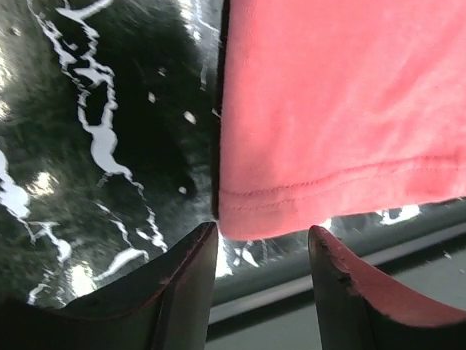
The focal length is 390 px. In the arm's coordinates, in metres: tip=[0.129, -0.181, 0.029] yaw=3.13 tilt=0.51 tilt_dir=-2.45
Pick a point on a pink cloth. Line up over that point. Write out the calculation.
Pink cloth: pixel (402, 72)
Going straight down, the gripper lands at: (248, 213)
Gap right in the picture ≈ 0.068 m
Gap up in the picture ≈ 0.052 m
Picture right, in the arm's axes = (cos(yaw), sin(yaw)) = (cos(3.13), sin(3.13)) = (-1.000, 0.012)
Picture up, in the arm's axes = (-sin(yaw), cos(yaw)) = (-0.012, -1.000)
Move = gap right × picture right + gap up × picture up = 0.068 × (-1.000, 0.012) + 0.052 × (-0.012, -1.000) = (-0.069, -0.051) m
Goal = tip + move = (0.129, -0.181) + (-0.069, -0.051) = (0.060, -0.232) m
Length of the move = √((-0.069)² + (-0.051)²) = 0.086 m
Lined up to begin with (within 0.02 m)? 0.086 ≥ 0.02, so no
